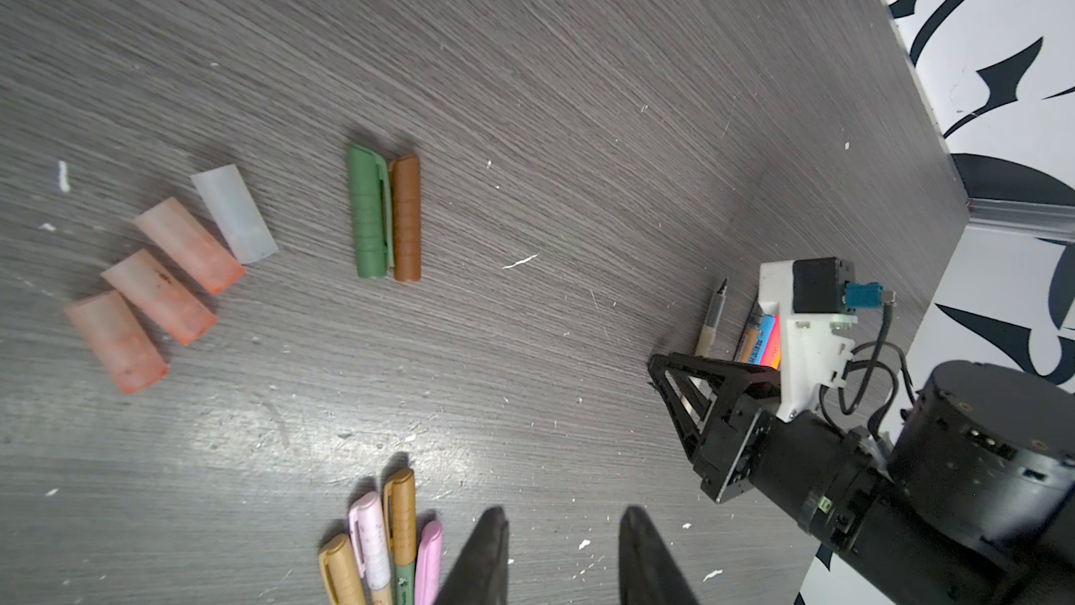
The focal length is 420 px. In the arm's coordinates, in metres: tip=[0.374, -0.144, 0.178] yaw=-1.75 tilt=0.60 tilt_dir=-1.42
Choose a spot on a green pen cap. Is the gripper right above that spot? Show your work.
Green pen cap: at (365, 165)
Spot straight below the gripper: (390, 320)
Gap right in the image ≈ -0.006 m
Gap up in the image ≈ 0.074 m
Image right, in the arm's axes = (cos(yaw), sin(yaw)) = (cos(-1.75), sin(-1.75)) = (-0.178, -0.984)
Image up, in the arm's axes = (-sin(yaw), cos(yaw)) = (0.984, -0.178)
Move = gap right × image right + gap up × image up = -0.006 × (-0.178, -0.984) + 0.074 × (0.984, -0.178) = (0.074, -0.007) m
Goal = tip + move = (0.374, -0.144) + (0.074, -0.007) = (0.448, -0.151) m
Distance to move = √(0.074² + (-0.007)²) = 0.074 m
Lined up (within 0.02 m)? 0.074 ≥ 0.02, so no
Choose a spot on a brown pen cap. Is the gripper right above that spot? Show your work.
Brown pen cap: at (336, 558)
Spot straight below the gripper: (390, 320)
Gap right in the image ≈ -0.042 m
Gap up in the image ≈ -0.120 m
Image right, in the arm's axes = (cos(yaw), sin(yaw)) = (cos(-1.75), sin(-1.75)) = (-0.178, -0.984)
Image up, in the arm's axes = (-sin(yaw), cos(yaw)) = (0.984, -0.178)
Move = gap right × image right + gap up × image up = -0.042 × (-0.178, -0.984) + (-0.120) × (0.984, -0.178) = (-0.111, 0.063) m
Goal = tip + move = (0.374, -0.144) + (-0.111, 0.063) = (0.263, -0.081) m
Distance to move = √((-0.111)² + 0.063²) = 0.128 m
Lined up (within 0.02 m)? 0.128 ≥ 0.02, so no
